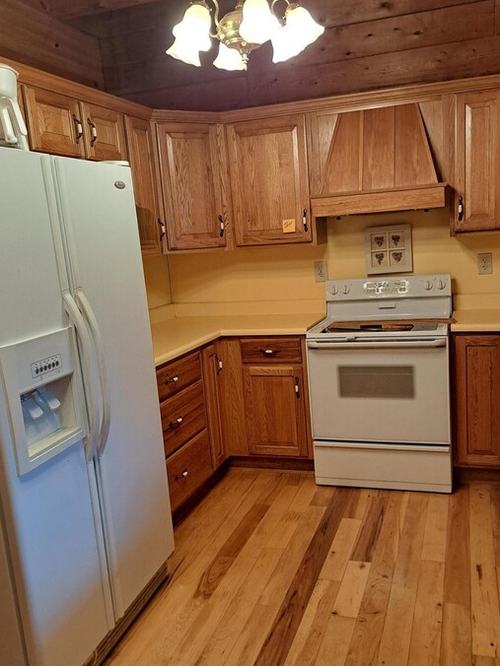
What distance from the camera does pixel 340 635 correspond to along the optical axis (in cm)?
215

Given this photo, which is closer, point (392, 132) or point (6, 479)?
point (6, 479)

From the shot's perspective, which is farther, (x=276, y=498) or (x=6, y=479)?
(x=276, y=498)

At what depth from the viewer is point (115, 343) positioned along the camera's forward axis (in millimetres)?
2206

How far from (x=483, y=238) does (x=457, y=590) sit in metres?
2.02

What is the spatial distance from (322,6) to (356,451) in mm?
2492

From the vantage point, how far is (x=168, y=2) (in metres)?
3.76

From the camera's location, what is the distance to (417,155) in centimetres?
325

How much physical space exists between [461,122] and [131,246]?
6.36 ft

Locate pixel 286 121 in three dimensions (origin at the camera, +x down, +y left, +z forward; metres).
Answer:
(-1.19, -0.21, 3.51)

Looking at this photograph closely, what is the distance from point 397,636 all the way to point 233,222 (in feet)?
7.94

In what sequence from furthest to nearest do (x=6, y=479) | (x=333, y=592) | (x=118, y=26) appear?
(x=118, y=26) > (x=333, y=592) > (x=6, y=479)

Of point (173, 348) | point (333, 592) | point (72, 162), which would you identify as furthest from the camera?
point (173, 348)

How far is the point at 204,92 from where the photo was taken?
12.6 ft

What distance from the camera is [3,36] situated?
10.00 ft

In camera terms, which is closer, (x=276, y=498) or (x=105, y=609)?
(x=105, y=609)

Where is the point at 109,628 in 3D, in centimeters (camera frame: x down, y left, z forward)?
(102, 48, 211)

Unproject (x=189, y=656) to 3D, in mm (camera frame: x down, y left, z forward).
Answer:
(1123, 208, 2099)

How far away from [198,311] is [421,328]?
5.17 ft

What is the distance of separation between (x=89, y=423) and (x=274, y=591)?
1068 mm

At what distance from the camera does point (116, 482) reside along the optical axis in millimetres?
2180

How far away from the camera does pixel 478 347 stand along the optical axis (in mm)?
3121

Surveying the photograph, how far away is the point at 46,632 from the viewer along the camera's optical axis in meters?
1.78
